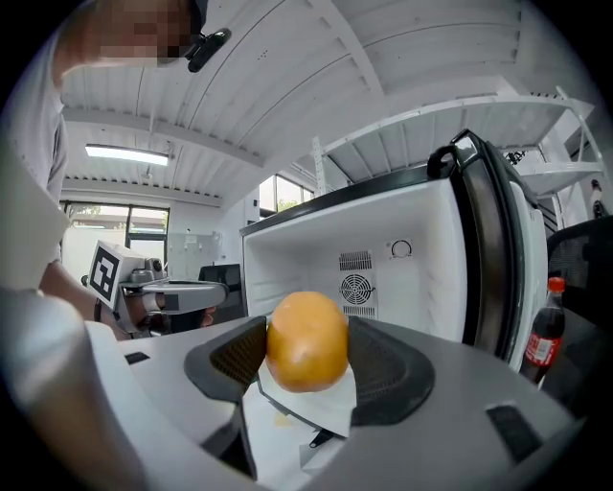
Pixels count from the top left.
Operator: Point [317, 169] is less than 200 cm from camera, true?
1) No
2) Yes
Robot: 2
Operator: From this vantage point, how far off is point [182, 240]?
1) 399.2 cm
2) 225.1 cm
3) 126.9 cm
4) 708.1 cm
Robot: 2
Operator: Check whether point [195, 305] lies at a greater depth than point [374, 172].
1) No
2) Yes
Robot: 1
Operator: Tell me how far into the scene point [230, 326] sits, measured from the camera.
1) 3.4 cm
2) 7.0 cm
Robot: 2
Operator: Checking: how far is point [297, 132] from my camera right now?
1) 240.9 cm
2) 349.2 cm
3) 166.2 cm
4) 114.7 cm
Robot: 3
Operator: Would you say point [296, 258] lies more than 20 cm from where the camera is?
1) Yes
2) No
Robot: 1
